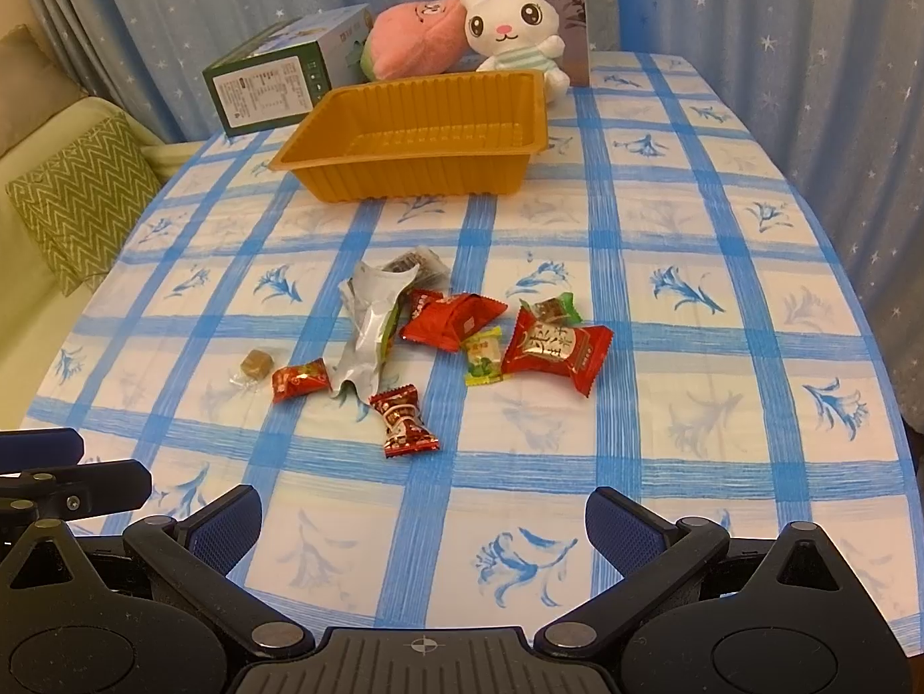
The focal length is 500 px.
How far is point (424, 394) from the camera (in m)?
0.347
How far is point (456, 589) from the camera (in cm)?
26.3
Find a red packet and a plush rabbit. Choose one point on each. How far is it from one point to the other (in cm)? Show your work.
Red packet: at (575, 353), depth ≈ 31.0 cm
Plush rabbit: at (511, 29), depth ≈ 50.0 cm
Offset in the image plane ≈ 40.3 cm
Depth offset = 50.0 − 31.0 = 19.0 cm
Distance = √(offset in the image plane² + depth offset²) = √(40.3² + 19.0²) = 44.6 cm
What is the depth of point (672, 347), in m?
0.330
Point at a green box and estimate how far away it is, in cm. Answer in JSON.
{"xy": [270, 81], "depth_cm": 61.7}
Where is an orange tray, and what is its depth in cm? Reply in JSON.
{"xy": [448, 132], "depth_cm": 56.1}
